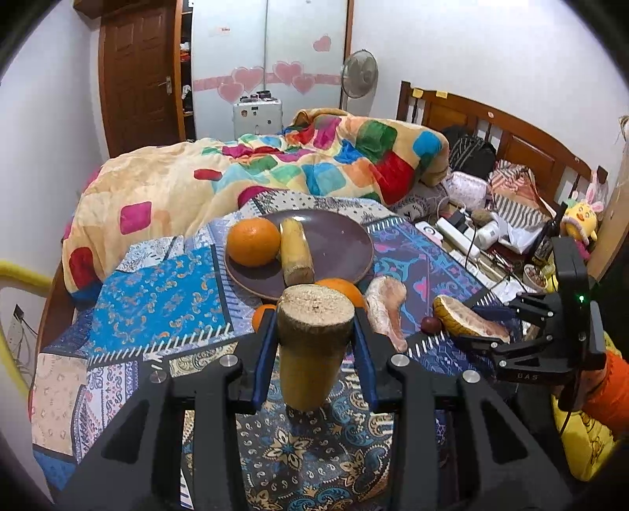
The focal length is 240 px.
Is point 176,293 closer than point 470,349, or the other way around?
point 470,349

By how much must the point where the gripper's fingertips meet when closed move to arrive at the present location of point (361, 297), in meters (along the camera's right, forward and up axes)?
(0.040, 0.074, -0.003)

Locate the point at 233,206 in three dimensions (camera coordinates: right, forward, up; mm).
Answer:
(-171, 482, 99)

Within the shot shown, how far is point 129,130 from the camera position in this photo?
1.677m

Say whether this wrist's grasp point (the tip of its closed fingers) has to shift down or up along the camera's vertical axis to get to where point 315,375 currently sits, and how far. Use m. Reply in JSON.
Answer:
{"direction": "down", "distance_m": 0.026}

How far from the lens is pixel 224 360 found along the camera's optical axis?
72 mm

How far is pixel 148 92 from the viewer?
60.82 inches

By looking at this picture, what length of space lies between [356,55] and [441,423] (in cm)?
200.9

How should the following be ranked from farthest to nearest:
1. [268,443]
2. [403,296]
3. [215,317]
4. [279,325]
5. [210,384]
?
[403,296], [215,317], [268,443], [279,325], [210,384]

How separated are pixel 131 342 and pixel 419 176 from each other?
78.9 centimetres

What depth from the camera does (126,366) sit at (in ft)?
0.578

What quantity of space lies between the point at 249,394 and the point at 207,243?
1.415 feet

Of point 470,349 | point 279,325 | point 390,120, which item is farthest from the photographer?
point 390,120

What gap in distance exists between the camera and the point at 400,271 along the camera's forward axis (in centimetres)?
30.5

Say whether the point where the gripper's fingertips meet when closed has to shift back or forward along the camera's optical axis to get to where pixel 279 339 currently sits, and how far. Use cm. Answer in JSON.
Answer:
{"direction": "back", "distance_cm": 2.5}

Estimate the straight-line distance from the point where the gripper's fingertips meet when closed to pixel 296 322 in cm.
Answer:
3.7

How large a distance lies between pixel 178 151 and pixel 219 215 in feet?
1.753

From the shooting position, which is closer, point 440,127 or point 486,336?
point 486,336

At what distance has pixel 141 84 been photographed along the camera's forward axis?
1453 millimetres

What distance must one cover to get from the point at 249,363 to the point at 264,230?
21.4 cm

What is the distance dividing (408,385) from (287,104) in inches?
87.53

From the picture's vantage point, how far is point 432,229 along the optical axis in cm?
72.3

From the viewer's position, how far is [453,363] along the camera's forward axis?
0.639ft

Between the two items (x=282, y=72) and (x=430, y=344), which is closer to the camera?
(x=430, y=344)

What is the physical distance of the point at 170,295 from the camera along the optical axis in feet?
0.853

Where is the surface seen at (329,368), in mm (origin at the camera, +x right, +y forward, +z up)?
(7, 110, -57)

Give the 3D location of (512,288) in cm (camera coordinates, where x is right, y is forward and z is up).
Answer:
(52.2, 47.8, -9.2)
